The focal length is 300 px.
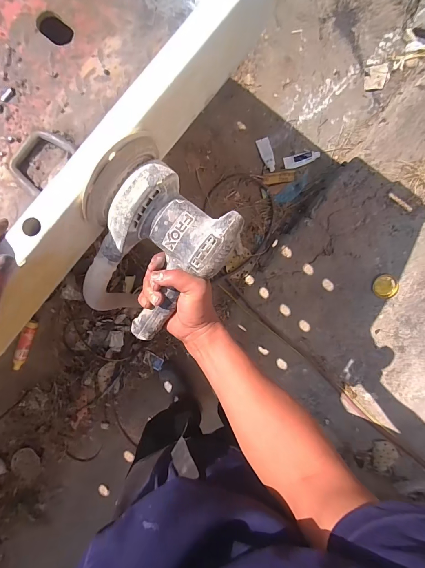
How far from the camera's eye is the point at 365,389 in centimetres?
126.0

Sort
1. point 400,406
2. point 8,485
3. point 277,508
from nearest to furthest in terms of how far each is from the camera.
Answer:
1. point 277,508
2. point 400,406
3. point 8,485

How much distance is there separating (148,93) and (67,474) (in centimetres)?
165.6

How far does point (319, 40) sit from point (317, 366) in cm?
140.7

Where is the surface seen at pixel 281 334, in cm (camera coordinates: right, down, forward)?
(29.8, 21.8, 129.5)

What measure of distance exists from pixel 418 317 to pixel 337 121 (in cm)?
89.8

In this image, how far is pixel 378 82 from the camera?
131.8cm

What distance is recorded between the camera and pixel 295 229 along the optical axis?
124.5 centimetres

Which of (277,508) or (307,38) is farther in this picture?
(307,38)

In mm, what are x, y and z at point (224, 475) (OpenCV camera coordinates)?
(17, 255, 398)

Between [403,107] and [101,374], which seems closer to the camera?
[403,107]

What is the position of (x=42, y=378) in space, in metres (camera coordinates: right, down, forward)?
(-0.838, 0.463, 1.472)

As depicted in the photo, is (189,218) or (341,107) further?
(341,107)

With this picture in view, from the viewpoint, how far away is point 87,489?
55.41 inches

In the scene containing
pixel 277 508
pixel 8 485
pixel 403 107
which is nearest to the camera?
pixel 277 508

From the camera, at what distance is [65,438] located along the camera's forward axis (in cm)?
139.9

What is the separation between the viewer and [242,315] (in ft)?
4.34

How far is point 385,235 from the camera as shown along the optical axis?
3.830 feet

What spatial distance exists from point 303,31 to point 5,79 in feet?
4.55

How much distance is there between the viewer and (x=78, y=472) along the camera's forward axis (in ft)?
4.62

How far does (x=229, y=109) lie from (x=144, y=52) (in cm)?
103.5

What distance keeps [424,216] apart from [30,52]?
1.27 meters

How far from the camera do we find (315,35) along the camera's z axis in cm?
129.6
